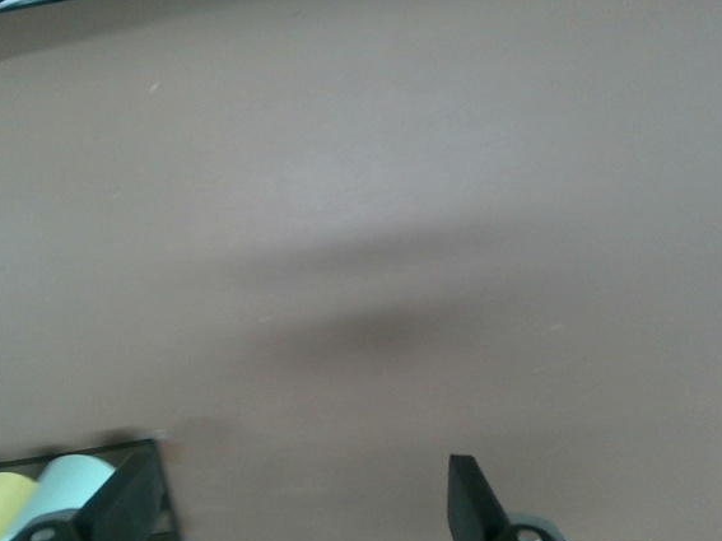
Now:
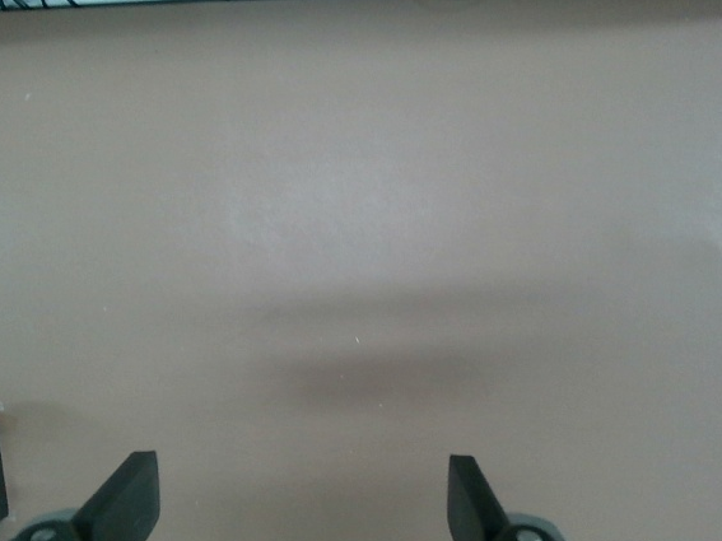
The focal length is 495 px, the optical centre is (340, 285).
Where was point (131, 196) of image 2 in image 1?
[282, 188]
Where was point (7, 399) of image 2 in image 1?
[162, 423]
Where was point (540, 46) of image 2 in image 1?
out of view
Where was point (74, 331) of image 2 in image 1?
[233, 346]
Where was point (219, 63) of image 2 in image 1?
[370, 17]
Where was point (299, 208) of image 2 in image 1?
[478, 179]
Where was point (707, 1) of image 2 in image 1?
out of view
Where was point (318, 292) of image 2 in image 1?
[507, 273]
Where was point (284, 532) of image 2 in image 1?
out of view
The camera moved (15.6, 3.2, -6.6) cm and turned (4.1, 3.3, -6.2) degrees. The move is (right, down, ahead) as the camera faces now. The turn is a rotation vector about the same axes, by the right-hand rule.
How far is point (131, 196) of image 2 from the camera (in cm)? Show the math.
Same point in image 1: (282, 188)
Lens distortion: small
Without the rotation = (282, 188) rotated by (-4.1, -3.3, 6.2) degrees = (263, 216)
Shift in x = 263 − 131 = 132 px
Pixels from centre = 263 − 340 = -77 px
Depth = (focal length × move right − pixels from centre × move ahead) / shift = (495 × 15.6 − (-77) × (-6.6)) / 132 = (7722 − 508.2) / 132 = 7213.8 / 132 = 54.6 cm
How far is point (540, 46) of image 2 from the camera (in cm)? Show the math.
Same point in image 1: out of view, so can't triangulate
Depth by eye ≈ 52.7 cm
